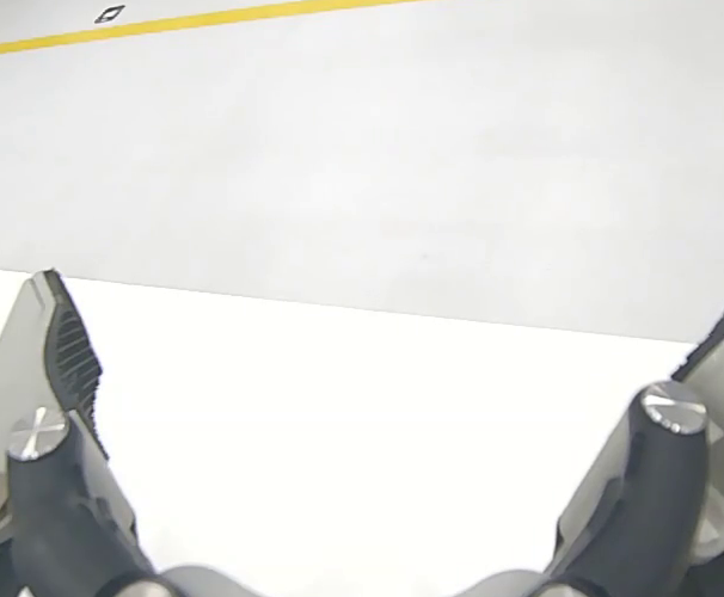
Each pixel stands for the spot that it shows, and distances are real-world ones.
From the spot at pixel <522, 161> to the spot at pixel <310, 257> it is 0.515 meters.
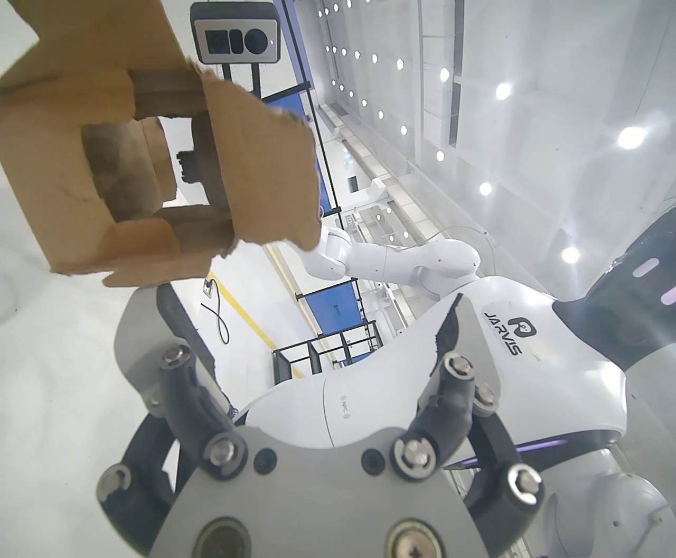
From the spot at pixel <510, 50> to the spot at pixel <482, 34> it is 0.476 meters.
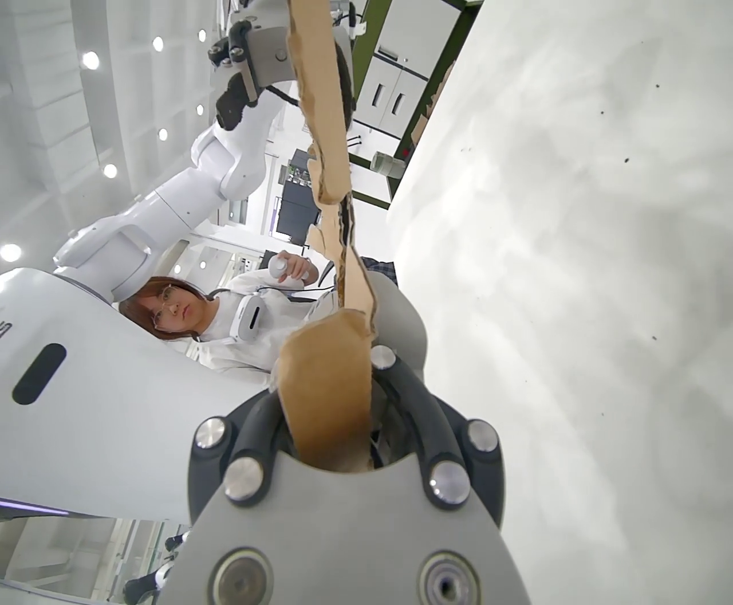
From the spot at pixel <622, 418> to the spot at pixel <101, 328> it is 0.521 meters.
